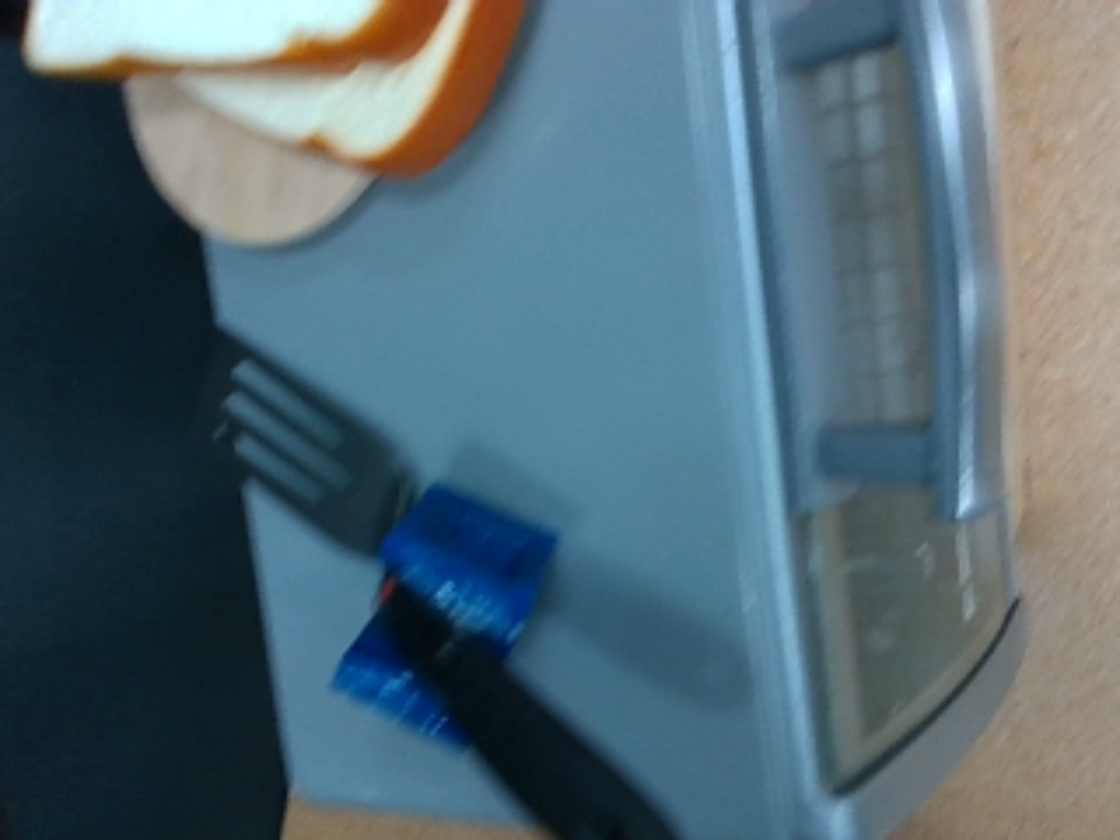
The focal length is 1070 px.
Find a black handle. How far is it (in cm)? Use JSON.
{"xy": [561, 778], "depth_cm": 24.1}
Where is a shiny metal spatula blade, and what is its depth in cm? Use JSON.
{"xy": [288, 435], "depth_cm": 34.5}
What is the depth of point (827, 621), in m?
0.288
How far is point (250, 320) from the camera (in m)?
0.346
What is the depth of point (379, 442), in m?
0.330
